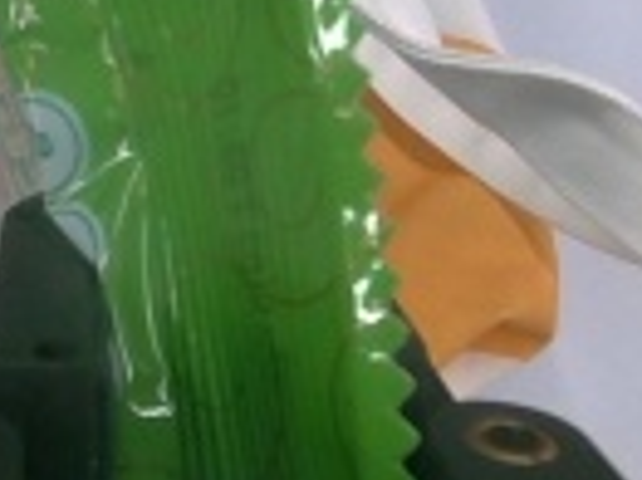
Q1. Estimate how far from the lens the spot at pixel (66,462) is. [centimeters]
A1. 8 cm

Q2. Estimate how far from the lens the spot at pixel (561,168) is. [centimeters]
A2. 23 cm

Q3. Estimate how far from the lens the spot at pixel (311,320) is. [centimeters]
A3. 8 cm

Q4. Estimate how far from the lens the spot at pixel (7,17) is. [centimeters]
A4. 8 cm

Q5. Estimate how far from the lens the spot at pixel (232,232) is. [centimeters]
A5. 8 cm

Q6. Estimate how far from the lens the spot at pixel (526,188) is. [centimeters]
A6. 30 cm

